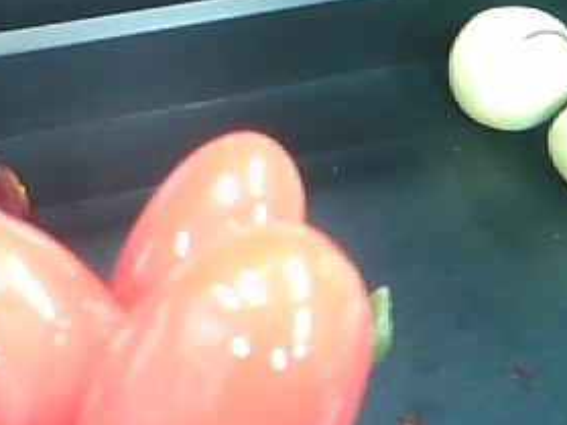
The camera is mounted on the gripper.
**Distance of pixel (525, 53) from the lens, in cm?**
69 cm

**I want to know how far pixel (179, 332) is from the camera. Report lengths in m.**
0.09 m

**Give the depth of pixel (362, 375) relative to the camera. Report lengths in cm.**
10 cm

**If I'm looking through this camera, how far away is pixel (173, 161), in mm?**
676 mm

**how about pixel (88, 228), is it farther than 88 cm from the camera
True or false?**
False

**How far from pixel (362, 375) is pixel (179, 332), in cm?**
2 cm

